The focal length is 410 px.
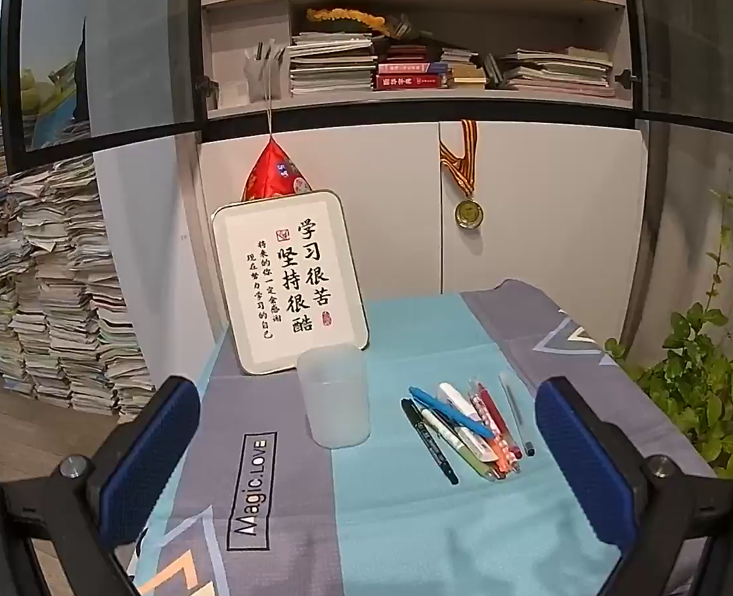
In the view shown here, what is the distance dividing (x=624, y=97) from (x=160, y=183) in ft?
3.632

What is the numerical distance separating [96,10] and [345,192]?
28.95 inches

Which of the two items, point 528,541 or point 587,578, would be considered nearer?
point 587,578

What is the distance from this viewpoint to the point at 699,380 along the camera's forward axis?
542 millimetres

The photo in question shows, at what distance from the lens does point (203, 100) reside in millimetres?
745

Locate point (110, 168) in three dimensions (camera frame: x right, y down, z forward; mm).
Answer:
(-572, -274, 727)

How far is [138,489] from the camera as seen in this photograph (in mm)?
73

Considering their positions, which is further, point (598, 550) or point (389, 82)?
point (389, 82)

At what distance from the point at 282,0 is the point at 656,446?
104.7 centimetres

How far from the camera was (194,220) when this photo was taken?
81.4 cm

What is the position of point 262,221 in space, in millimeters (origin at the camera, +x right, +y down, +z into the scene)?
(-148, -106, 550)

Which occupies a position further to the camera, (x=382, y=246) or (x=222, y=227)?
(x=382, y=246)

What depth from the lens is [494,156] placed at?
0.786m

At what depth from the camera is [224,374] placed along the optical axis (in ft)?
1.786

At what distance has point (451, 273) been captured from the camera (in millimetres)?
902

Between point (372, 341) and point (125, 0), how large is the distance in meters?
0.862

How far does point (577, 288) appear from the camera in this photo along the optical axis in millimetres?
922

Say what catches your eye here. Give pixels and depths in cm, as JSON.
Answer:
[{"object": "cup", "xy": [335, 398], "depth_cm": 38.7}]
